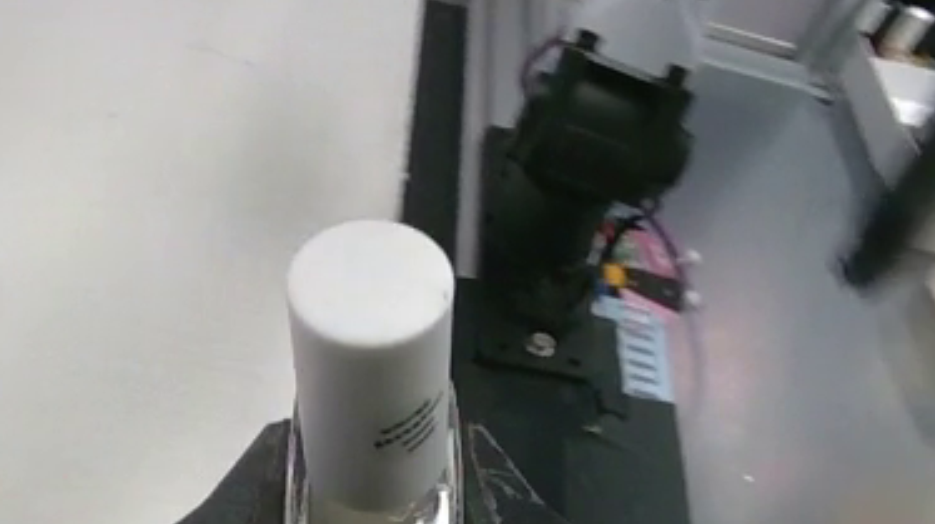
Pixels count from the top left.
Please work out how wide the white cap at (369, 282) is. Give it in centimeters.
Close to 1.4 cm.
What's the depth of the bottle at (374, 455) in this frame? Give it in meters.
It's about 0.094 m away.
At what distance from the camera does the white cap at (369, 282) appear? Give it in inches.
About 3.4 in from the camera.
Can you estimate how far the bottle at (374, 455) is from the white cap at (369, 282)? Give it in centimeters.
Just about 1.8 cm.
